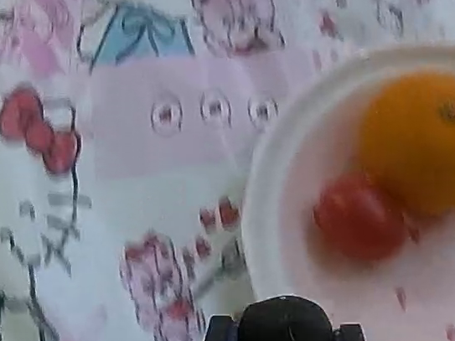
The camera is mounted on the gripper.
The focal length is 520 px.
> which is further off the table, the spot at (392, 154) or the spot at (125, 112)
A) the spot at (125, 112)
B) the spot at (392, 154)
B
